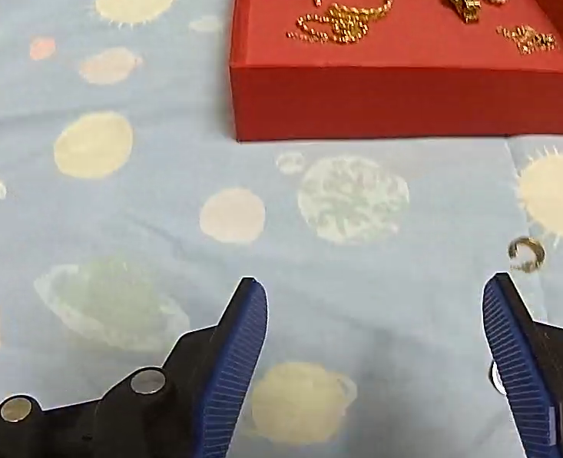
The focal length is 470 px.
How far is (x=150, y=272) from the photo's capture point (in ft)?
0.651

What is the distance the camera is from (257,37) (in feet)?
0.928

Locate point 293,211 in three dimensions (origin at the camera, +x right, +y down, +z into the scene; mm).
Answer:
(6, -8, 215)

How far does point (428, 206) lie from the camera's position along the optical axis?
0.710 feet

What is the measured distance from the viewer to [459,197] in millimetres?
219

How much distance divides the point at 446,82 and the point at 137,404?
19.0cm

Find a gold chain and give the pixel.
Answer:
(332, 25)

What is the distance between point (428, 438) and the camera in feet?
0.530

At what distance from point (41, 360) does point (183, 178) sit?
0.107 metres

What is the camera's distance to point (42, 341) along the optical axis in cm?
18.0

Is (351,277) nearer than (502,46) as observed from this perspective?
Yes

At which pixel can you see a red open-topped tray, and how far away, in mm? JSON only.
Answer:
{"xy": [436, 107], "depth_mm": 218}

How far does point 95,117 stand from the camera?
0.244 m

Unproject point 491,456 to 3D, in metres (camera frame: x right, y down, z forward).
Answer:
(0.075, 0.090, 0.156)

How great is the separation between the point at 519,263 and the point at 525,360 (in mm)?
133

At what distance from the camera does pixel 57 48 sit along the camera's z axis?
0.906 feet

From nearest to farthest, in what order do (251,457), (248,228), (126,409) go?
(126,409) < (251,457) < (248,228)

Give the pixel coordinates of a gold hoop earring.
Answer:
[526,250]

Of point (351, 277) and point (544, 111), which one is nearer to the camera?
point (351, 277)

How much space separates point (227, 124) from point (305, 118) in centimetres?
4.4
